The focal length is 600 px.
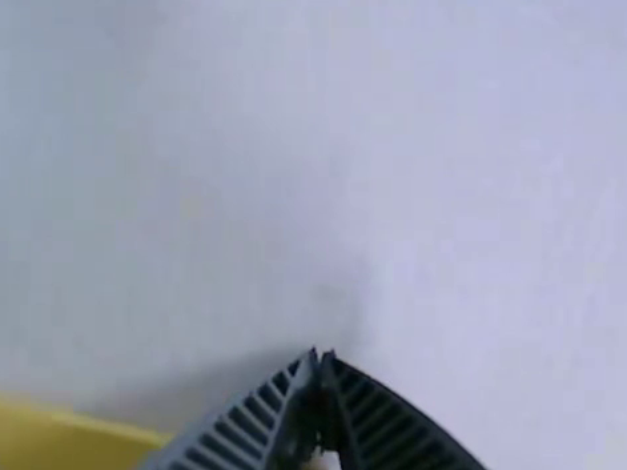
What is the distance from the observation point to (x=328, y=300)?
0.445ft

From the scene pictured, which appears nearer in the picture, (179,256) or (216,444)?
(216,444)

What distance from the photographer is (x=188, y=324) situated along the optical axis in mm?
133

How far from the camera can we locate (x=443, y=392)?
136 millimetres

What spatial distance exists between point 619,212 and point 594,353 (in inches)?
1.38

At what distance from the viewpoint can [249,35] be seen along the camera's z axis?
139mm

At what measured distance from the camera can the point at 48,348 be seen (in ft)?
0.430

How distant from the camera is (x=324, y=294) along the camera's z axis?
0.445ft

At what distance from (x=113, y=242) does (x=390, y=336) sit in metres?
0.064

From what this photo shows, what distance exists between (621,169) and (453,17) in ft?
0.181

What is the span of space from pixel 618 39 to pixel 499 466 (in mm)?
108

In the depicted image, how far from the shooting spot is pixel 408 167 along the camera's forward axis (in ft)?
0.458

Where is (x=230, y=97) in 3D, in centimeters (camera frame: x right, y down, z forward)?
(-1.8, -3.1, 13.7)

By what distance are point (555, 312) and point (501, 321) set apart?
1.4 centimetres

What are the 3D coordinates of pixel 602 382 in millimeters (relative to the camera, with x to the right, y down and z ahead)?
(69, 35, 139)

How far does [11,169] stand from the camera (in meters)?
0.133

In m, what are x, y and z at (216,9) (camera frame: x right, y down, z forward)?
(-0.022, -0.050, 0.139)

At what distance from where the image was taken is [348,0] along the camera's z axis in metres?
0.142

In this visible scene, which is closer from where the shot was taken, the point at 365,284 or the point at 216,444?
the point at 216,444

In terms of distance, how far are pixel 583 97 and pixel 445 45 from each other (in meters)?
0.037
